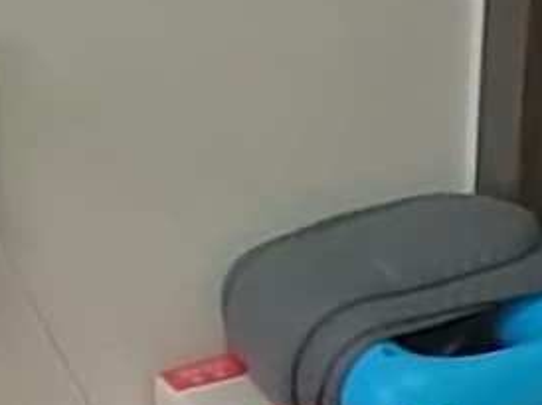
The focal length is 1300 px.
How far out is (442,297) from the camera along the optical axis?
1.749 ft

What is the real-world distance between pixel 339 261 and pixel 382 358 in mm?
69

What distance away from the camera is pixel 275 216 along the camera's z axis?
0.65 metres

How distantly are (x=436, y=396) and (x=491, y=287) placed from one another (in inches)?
2.49

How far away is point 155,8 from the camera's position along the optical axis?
618 millimetres

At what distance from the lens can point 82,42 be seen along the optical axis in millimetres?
594

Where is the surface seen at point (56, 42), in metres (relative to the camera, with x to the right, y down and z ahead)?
(-0.095, -0.071, 0.585)

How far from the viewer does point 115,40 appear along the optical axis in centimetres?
60.6

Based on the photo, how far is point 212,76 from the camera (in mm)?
632

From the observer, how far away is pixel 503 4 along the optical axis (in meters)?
0.61

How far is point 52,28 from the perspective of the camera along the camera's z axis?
0.58 m

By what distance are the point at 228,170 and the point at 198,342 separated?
8.5cm

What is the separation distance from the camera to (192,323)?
0.62 m

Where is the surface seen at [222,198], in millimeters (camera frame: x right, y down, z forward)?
(-23, -2, 636)

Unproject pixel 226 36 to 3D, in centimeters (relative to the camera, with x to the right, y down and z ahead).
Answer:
(-2.1, -8.1, 63.6)
